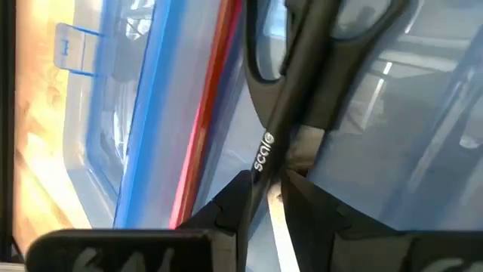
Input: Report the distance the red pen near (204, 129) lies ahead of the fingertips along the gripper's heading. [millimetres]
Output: 34 millimetres in the pointing direction.
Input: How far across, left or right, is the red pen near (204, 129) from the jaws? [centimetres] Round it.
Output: Maybe 3 centimetres to the left.
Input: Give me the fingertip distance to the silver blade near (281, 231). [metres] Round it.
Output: Around 0.03 metres to the silver blade near (281, 231).
